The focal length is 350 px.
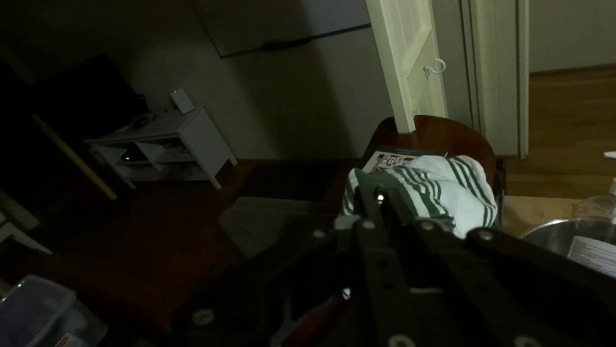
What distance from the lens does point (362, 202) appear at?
0.150 m

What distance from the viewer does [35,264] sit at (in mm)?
2987

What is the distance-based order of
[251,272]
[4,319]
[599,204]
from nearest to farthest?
[251,272], [599,204], [4,319]

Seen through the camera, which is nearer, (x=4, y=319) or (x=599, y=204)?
(x=599, y=204)

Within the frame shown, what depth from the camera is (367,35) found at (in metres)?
1.921

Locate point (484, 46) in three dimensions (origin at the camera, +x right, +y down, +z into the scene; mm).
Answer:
(862, -633, 1756)

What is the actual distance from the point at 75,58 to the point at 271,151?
197.1 cm

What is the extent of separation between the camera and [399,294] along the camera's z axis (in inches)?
3.36

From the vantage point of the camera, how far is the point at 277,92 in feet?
8.014

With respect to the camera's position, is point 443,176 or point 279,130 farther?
point 279,130

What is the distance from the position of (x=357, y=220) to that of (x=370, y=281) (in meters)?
0.044

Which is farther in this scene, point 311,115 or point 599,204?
point 311,115

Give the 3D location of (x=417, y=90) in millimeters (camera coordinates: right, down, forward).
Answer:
(251, -196, 830)

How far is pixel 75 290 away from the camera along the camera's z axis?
2.502 metres

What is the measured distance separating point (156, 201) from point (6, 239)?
1550mm

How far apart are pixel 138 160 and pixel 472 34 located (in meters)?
2.715

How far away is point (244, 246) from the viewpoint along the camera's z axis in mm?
1490

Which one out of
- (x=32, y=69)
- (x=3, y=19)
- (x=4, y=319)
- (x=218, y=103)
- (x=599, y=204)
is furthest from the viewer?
(x=32, y=69)

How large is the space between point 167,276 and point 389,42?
2.094 meters

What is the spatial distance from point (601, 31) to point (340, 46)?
163.1 cm

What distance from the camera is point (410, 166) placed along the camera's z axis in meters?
0.632

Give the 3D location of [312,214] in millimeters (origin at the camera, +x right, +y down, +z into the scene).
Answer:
(6, 139, 1234)

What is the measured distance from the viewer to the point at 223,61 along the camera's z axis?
2.466m
